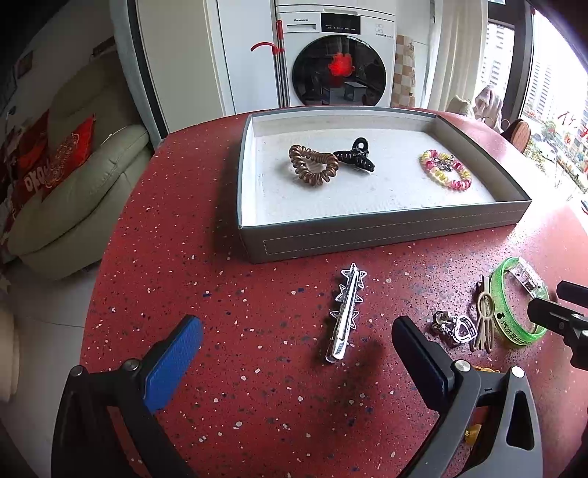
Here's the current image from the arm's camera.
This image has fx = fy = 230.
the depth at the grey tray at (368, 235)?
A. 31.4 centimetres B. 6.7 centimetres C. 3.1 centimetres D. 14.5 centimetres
D
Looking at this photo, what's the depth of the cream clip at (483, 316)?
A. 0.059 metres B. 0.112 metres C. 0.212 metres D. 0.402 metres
B
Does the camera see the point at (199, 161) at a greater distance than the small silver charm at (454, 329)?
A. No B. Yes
B
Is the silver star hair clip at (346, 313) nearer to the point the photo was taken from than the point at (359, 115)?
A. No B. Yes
B
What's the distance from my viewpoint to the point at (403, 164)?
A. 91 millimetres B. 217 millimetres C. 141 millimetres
B
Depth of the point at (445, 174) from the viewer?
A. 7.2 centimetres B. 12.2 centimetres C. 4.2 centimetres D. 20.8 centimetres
D
